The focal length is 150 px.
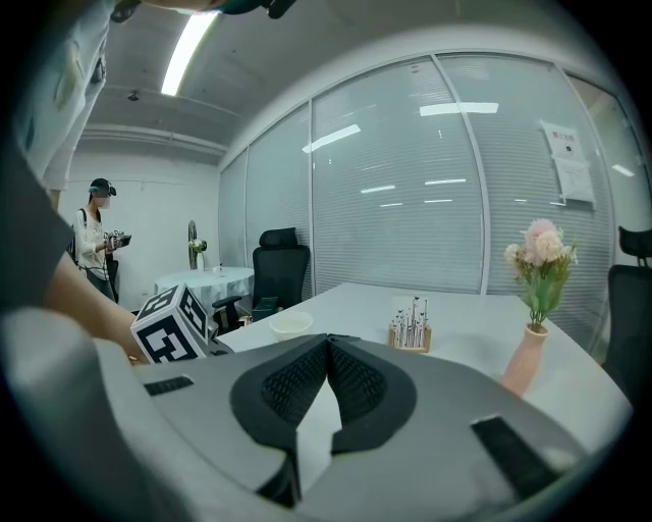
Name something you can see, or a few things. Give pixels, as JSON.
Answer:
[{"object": "person", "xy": [101, 245]}]

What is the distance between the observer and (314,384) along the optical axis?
0.09 m

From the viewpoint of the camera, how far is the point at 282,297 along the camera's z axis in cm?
117.6

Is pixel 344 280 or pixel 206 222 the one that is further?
pixel 206 222

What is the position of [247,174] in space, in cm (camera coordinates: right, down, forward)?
(-104.7, -109.9, 172.9)

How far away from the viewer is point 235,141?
195.4 centimetres

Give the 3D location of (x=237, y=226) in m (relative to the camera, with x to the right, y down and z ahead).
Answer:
(-1.237, -0.445, 1.932)

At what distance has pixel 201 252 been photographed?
5.333 ft

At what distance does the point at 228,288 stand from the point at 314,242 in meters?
0.78

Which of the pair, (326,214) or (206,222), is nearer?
(326,214)

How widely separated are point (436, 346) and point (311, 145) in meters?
1.48

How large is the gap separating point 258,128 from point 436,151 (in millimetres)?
2104

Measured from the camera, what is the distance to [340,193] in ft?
3.32

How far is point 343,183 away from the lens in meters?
0.99

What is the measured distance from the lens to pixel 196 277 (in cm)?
116.9

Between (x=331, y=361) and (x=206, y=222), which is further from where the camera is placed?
(x=206, y=222)

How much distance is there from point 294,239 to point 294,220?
0.20 meters

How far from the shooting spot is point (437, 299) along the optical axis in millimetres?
624
